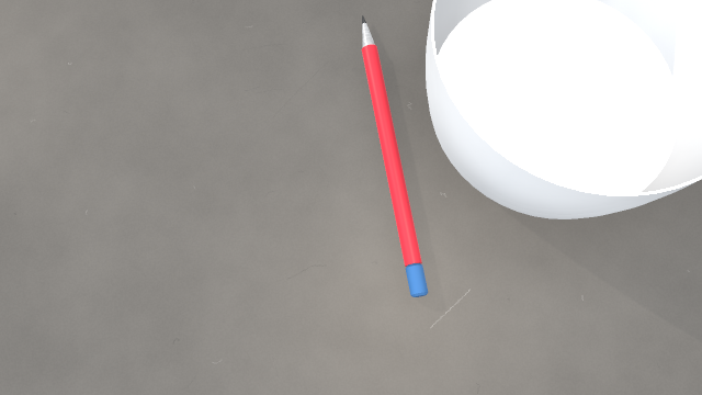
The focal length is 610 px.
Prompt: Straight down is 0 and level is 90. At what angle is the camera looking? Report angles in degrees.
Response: 16

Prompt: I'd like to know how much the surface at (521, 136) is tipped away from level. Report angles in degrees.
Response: 0

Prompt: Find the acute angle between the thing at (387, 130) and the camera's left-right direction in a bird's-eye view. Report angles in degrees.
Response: 80

